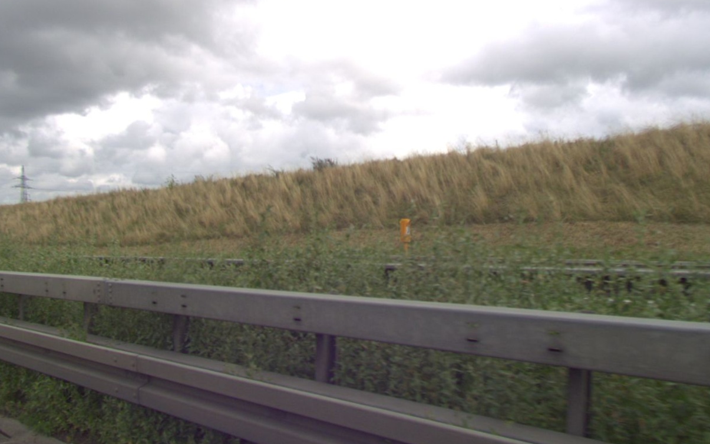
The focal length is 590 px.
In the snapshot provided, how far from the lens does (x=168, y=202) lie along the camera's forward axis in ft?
150

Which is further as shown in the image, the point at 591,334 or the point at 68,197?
the point at 68,197

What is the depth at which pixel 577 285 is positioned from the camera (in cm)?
344

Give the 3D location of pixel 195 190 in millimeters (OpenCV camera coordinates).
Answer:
(-12411, -2404, 45043)

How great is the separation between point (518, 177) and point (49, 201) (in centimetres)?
5560

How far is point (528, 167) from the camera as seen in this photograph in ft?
90.7

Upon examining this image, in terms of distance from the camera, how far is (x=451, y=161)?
102 ft

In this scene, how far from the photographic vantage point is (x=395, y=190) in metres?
30.7

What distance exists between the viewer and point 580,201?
23752 millimetres

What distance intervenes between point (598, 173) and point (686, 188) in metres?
3.74

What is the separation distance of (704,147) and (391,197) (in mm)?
13690

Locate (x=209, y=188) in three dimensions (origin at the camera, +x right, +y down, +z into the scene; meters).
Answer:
(-11.09, -2.47, 44.21)

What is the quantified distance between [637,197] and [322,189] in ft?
57.1

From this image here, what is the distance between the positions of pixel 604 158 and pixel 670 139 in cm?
250

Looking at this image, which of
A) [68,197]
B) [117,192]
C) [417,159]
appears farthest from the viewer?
[68,197]

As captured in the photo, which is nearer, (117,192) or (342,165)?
(342,165)

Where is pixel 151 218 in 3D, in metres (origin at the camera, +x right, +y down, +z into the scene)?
(-15.47, -0.27, 43.99)

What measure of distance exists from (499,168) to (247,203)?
16.2 meters

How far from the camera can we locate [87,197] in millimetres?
58274

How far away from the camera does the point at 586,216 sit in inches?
906

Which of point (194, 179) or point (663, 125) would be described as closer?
point (663, 125)

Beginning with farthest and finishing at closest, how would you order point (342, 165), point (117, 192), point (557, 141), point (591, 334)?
1. point (117, 192)
2. point (342, 165)
3. point (557, 141)
4. point (591, 334)

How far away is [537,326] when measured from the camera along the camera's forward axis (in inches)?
87.6
